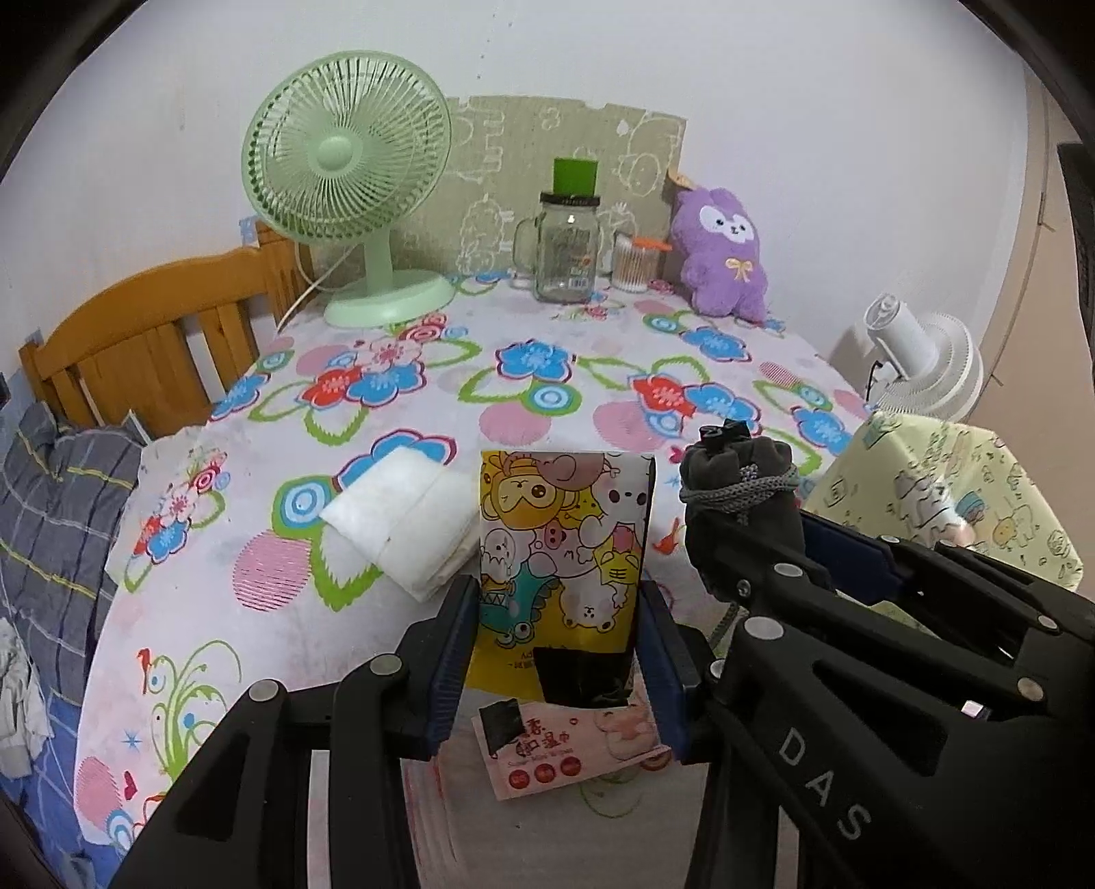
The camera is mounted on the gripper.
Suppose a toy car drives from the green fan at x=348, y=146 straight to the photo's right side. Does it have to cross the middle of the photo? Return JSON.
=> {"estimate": "yes"}
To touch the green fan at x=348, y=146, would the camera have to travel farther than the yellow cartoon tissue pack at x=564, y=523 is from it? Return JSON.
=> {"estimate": "yes"}
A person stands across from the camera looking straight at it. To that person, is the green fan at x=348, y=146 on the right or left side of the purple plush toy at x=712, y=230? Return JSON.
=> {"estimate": "right"}
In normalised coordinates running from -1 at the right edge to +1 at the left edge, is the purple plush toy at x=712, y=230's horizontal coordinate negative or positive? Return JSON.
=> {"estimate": "negative"}
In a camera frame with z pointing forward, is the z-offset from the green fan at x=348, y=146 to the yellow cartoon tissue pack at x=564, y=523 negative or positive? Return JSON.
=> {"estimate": "negative"}
